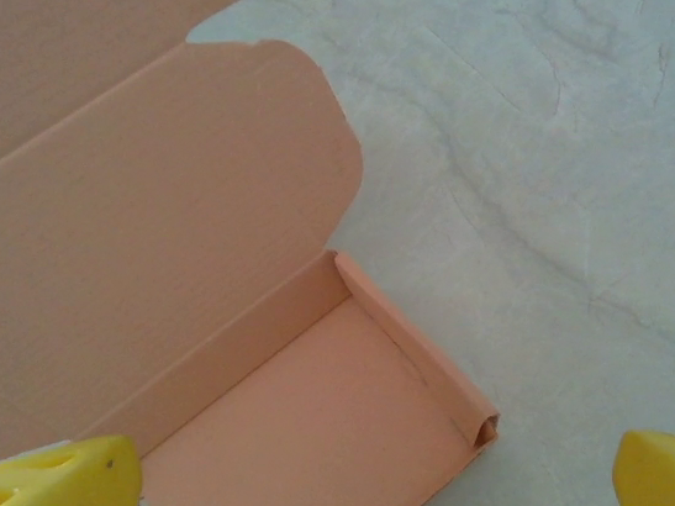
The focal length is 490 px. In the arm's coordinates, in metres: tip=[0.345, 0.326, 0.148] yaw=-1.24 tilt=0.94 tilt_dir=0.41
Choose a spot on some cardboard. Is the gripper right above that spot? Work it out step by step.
Cardboard: pixel (169, 183)
Going straight down, the gripper lands at: (412, 497)
Error right in the picture ≈ -0.080 m
Error up in the picture ≈ 0.105 m
Picture right, in the arm's axes = (cos(yaw), sin(yaw)) = (cos(-1.24), sin(-1.24)) = (0.325, -0.946)
Picture up, in the arm's axes = (-sin(yaw), cos(yaw)) = (0.946, 0.325)
Move = error right × picture right + error up × picture up = -0.080 × (0.325, -0.946) + 0.105 × (0.946, 0.325) = (0.073, 0.110) m
Target = tip + move = (0.345, 0.326) + (0.073, 0.110) = (0.418, 0.436) m
Length of the move = √(0.073² + 0.110²) = 0.132 m
Lined up (within 0.02 m)? 0.132 ≥ 0.02, so no
